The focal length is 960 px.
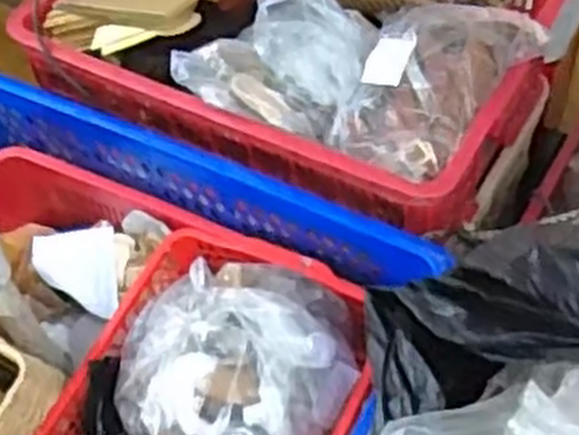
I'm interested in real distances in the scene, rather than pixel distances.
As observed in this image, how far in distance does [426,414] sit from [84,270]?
0.620 m

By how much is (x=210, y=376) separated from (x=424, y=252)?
0.254 meters

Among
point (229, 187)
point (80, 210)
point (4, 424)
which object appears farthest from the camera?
point (80, 210)

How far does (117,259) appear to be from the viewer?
1.226 m

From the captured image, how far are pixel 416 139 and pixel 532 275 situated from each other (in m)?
0.342

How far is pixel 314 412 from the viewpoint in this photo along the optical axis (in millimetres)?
988

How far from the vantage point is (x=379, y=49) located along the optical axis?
1.060 meters

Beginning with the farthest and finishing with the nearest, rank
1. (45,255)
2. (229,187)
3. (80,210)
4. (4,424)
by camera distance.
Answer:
(80,210) > (45,255) > (229,187) > (4,424)

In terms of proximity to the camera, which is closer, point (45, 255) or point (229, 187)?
point (229, 187)

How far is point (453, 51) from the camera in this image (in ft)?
3.469

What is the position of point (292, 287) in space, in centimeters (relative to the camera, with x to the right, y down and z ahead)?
(0.4, 7.4, 102.3)

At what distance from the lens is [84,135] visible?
1.162 metres

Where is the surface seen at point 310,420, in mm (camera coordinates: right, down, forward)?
(21, 205, 986)

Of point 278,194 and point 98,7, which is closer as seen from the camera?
point 278,194

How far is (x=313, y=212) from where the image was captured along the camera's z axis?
1.059 metres

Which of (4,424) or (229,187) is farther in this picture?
(229,187)

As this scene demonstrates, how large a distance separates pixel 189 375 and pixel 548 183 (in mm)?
543

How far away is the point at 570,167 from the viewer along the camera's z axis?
126.3 centimetres

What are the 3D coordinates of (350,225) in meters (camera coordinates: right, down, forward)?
(0.067, 0.008, 1.044)

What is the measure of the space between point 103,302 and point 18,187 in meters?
0.201

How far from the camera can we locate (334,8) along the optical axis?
1078 millimetres

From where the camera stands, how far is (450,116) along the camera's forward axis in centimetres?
104.4

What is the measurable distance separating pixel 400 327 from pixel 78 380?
1.438 feet
